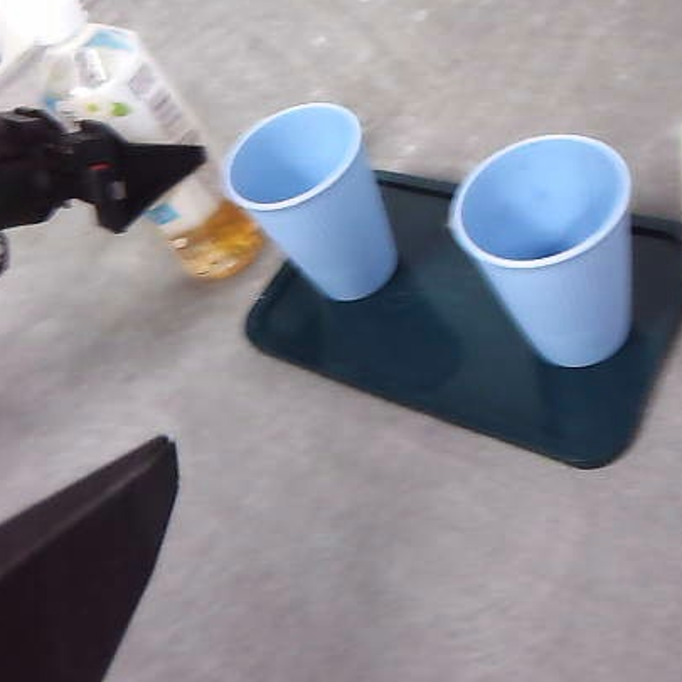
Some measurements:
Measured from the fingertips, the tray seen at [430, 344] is 33 cm away.
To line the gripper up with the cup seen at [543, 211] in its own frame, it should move 6 cm to the right and 4 cm down.
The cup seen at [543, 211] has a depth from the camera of 41 cm.
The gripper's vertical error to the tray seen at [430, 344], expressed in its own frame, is 13 cm down.
